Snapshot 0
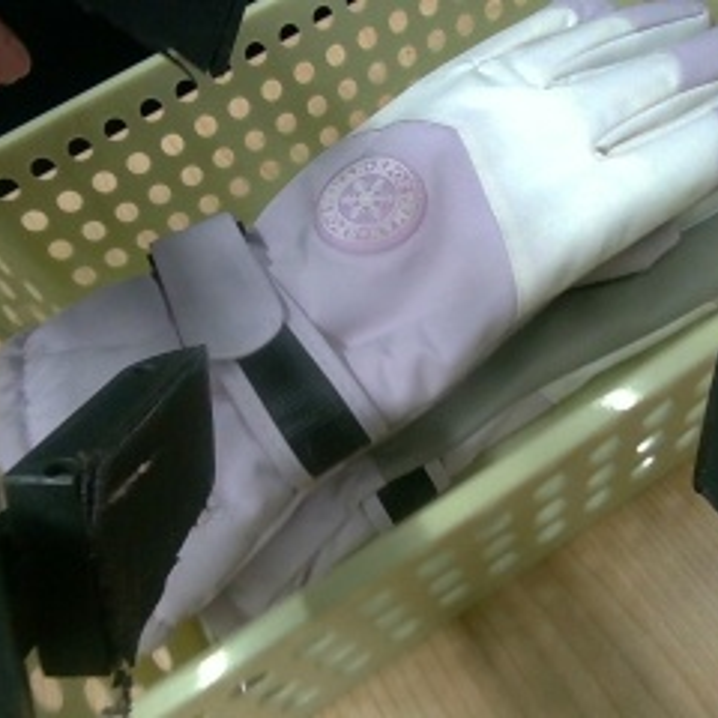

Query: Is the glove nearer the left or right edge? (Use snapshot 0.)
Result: right
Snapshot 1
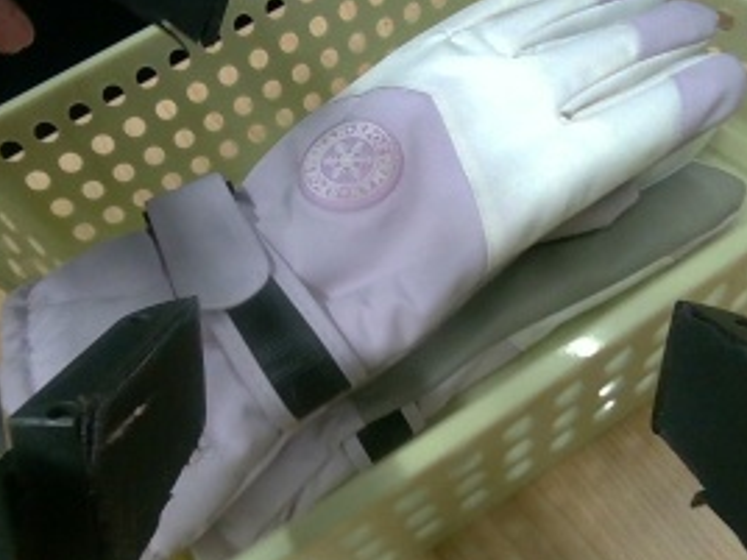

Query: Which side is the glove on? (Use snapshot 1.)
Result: right
